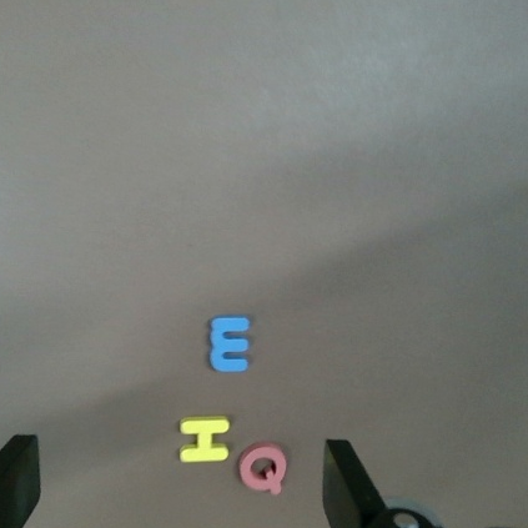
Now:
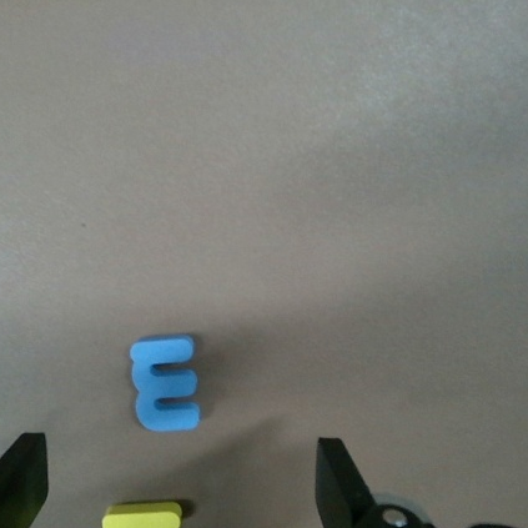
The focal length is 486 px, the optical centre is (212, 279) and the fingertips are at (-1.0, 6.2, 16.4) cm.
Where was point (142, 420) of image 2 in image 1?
[214, 365]
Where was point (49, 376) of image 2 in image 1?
[156, 337]
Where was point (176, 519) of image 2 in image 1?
[227, 425]
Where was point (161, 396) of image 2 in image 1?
[227, 351]
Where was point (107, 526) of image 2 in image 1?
[183, 428]
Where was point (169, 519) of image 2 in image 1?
[222, 425]
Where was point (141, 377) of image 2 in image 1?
[216, 339]
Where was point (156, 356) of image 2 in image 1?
[227, 326]
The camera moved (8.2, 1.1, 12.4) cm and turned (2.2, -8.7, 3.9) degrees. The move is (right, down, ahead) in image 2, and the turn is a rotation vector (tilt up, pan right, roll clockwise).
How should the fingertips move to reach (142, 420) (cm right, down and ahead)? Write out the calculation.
Same point in image 1: (214, 365)
Lens distortion: small
Corrected for the turn = (214, 365) rotated by (-2.2, 8.7, -3.9) degrees = (295, 383)
Parallax in x = 295 − 142 = 153 px
Pixels from centre = 295 − 212 = 83 px
Depth = (focal length × move right − pixels from centre × move ahead) / parallax = (486 × 8.2 − 83 × 12.4) / 153 = (3985.2 − 1029.2) / 153 = 2956 / 153 = 19.3 cm
Right of the camera = (x − centre x) × depth / focal length = (142 − 212) × 19.3 / 486 = -2.8 cm
Down from the camera = (y − centre y) × depth / focal length = (420 − 279) × 19.3 / 486 = 5.6 cm
From the fingertips = (right, down, depth) − fingertips = (-2.8, 5.6, 19.3) − (-1.0, 6.2, 16.4) = (-1.8, -0.6, 2.9) cm
Would closing now pinch that exact spot? no
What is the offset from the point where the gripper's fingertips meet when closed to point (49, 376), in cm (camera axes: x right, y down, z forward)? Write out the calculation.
Same point in image 1: (156, 337)
Lens distortion: small
Corrected for the turn = (156, 337) rotated by (-2.2, 8.7, -3.9) degrees = (235, 357)
Parallax in x = 235 − 49 = 186 px
Pixels from centre = 235 − 212 = 23 px
Depth = (focal length × move right − pixels from centre × move ahead) / parallax = (486 × 8.2 − 23 × 12.4) / 186 = (3985.2 − 285.2) / 186 = 3700 / 186 = 19.9 cm
Right of the camera = (x − centre x) × depth / focal length = (49 − 212) × 19.9 / 486 = -6.7 cm
Down from the camera = (y − centre y) × depth / focal length = (376 − 279) × 19.9 / 486 = 4.0 cm
From the fingertips = (right, down, depth) − fingertips = (-6.7, 4.0, 19.9) − (-1.0, 6.2, 16.4) = (-5.7, -2.2, 3.5) cm
Would closing now pinch that exact spot? no
